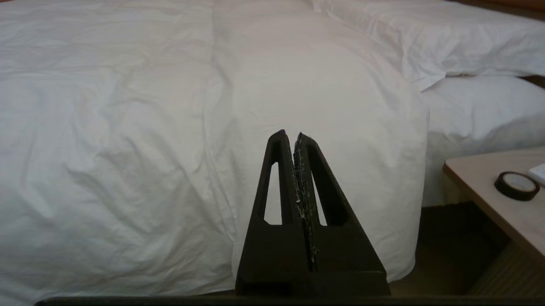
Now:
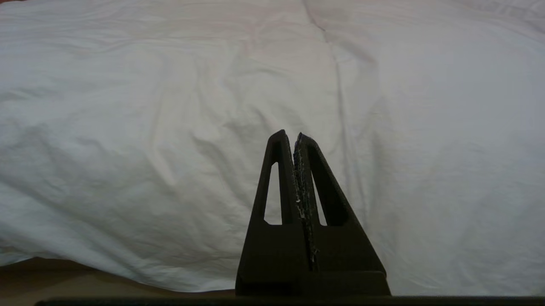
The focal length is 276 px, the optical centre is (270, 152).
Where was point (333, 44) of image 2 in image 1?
[211, 67]
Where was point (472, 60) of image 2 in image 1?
[315, 79]
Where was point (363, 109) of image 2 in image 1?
[220, 130]
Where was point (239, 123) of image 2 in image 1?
[112, 152]
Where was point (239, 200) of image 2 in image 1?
[121, 222]
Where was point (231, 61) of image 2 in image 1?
[111, 91]
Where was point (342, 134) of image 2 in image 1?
[205, 153]
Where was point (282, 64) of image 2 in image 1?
[157, 91]
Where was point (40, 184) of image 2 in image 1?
out of view
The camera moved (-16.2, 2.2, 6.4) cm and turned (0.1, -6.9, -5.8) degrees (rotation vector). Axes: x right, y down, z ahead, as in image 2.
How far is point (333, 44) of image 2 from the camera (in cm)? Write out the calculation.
Same point in image 1: (211, 67)
Lens distortion: small
With the camera's turn undone = (211, 67) rotated by (-0.1, 6.9, 5.8) degrees = (254, 65)
Disparity in x = 254 - 333 = -79 px
Pixels from centre = 254 - 270 = -16 px
Depth = (focal length · move right - pixels from centre · move ahead) / disparity = (276 · (-16.2) - (-16) · 6.4) / (-79) = (-4471.2 - (-102.4)) / (-79) = -4368.8 / (-79) = 55.3 cm
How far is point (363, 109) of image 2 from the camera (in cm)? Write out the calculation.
Same point in image 1: (220, 130)
Lens distortion: small
With the camera's turn undone = (220, 130) rotated by (-0.1, 6.9, 5.8) degrees = (256, 128)
Disparity in x = 256 - 363 = -107 px
Pixels from centre = 256 - 270 = -14 px
Depth = (focal length · move right - pixels from centre · move ahead) / disparity = (276 · (-16.2) - (-14) · 6.4) / (-107) = (-4471.2 - (-89.6)) / (-107) = -4381.6 / (-107) = 40.9 cm
